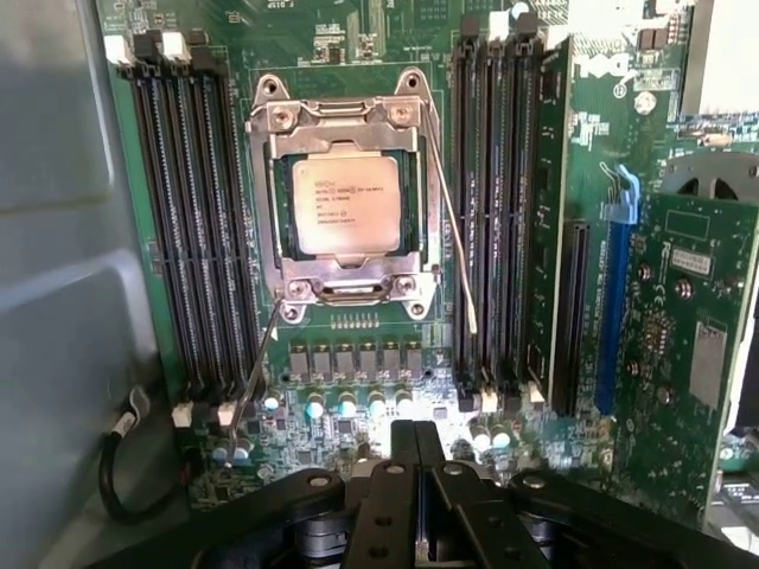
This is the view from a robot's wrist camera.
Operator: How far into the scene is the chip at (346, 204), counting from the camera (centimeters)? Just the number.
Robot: 19.0
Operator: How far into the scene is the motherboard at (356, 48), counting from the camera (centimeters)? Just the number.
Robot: 18.1
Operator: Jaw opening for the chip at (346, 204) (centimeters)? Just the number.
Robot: 4.3
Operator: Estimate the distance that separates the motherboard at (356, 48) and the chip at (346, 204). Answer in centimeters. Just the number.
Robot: 6.0
